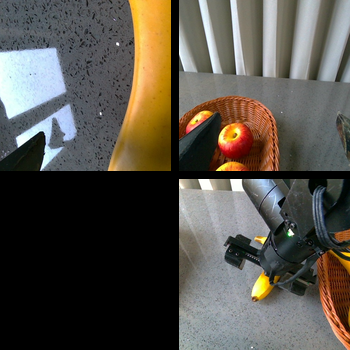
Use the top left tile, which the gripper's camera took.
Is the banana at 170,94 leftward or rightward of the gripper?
right
